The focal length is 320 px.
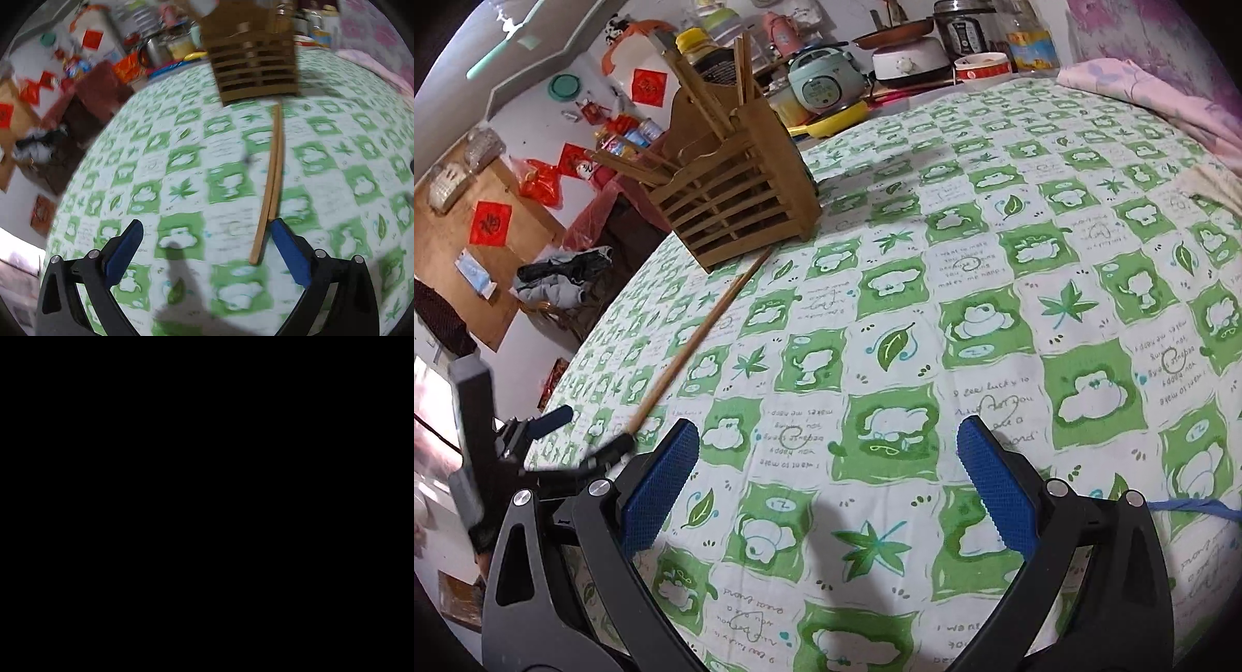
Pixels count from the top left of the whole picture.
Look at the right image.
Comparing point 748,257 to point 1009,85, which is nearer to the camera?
point 748,257

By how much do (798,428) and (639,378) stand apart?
198 mm

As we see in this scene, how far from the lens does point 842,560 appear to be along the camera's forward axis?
0.098 meters

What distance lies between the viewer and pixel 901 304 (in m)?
0.174

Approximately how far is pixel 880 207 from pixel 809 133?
59.1 cm

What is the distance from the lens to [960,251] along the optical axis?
0.591 feet

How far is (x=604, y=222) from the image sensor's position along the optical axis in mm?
1483

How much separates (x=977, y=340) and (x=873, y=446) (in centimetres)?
6.7

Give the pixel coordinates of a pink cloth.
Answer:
(1149, 98)

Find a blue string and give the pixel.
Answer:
(1190, 504)

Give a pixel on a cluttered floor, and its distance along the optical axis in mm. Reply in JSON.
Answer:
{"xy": [559, 284], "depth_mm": 1363}

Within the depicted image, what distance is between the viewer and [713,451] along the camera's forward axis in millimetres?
166

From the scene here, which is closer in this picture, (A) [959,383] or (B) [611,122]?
(A) [959,383]

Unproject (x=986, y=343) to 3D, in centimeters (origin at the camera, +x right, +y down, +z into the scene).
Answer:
(7.2, 0.6, 13.3)

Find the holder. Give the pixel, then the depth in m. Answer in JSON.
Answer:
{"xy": [735, 202], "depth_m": 0.272}

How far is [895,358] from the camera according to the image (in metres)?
0.152

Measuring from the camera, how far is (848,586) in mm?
89

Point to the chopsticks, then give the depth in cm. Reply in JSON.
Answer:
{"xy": [704, 331], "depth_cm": 25.8}

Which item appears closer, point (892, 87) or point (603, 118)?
point (892, 87)

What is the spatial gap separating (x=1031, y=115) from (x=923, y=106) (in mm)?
262

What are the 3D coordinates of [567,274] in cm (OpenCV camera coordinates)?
(-156.6, -33.7, 140.8)

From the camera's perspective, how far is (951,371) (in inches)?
5.25
